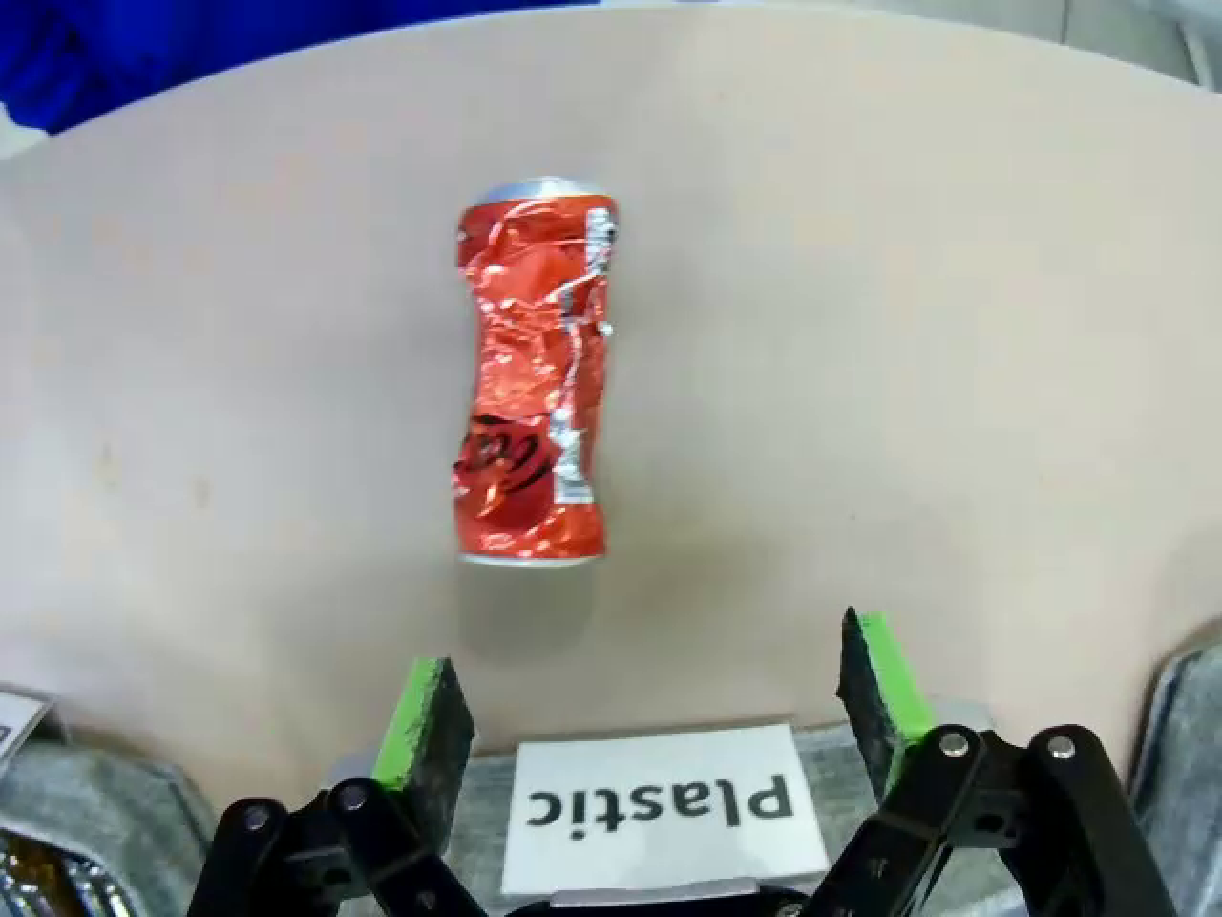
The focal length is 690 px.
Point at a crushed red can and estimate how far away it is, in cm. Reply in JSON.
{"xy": [537, 239], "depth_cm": 20.9}
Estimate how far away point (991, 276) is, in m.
0.253
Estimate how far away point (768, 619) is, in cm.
26.4
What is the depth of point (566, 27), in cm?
24.6
